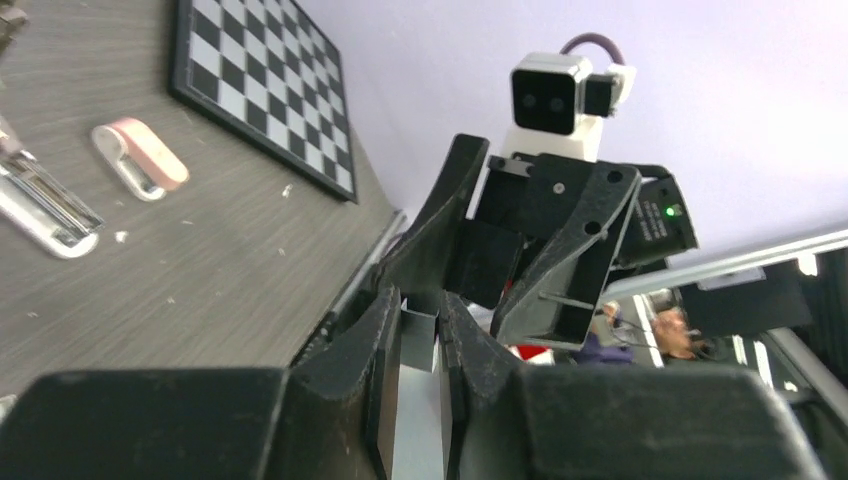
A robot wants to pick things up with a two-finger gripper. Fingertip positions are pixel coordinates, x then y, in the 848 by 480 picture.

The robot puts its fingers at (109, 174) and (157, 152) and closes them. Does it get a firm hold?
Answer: Yes

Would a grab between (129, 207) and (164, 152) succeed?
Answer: Yes

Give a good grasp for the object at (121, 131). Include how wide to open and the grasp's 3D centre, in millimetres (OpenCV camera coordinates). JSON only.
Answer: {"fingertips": [[103, 118], [166, 199]], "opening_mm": 75, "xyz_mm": [-234, -67, 349]}

